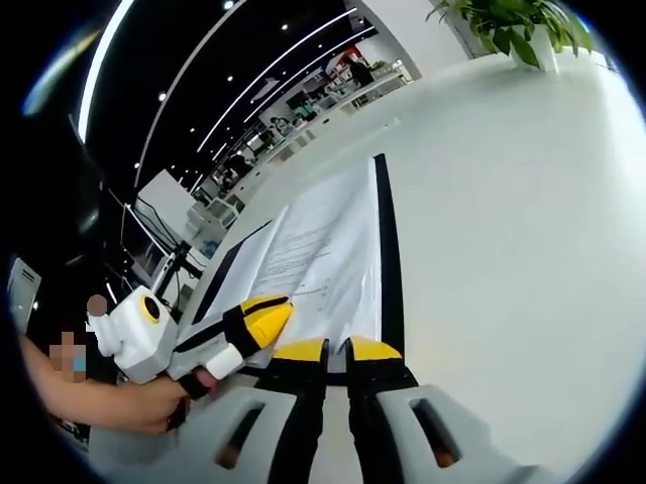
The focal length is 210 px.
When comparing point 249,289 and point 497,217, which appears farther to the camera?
point 249,289

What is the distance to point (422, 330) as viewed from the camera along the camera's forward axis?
0.112 m

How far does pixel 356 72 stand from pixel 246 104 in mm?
3176

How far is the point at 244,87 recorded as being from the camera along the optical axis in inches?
142.42

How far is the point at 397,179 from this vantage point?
9.35 inches

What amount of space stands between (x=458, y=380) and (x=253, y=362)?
17.3 centimetres

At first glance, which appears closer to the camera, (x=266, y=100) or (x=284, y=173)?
(x=284, y=173)

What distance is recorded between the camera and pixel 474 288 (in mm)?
105

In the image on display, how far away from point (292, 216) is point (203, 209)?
12.302 ft

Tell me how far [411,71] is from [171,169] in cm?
533.9

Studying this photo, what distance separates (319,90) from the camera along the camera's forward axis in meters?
3.870

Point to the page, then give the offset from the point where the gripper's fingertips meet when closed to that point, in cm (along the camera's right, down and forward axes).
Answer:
[323,243], offset (-1.3, -6.5, 10.4)

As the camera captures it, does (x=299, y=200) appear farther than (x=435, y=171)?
Yes

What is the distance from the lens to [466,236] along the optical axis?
13.1 centimetres

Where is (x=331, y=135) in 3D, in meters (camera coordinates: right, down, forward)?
(0.000, -0.431, 0.749)

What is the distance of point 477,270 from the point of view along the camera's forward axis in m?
0.110

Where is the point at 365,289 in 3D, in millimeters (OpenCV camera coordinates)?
(24, 31, 149)

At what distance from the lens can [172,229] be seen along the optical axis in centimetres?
328.6
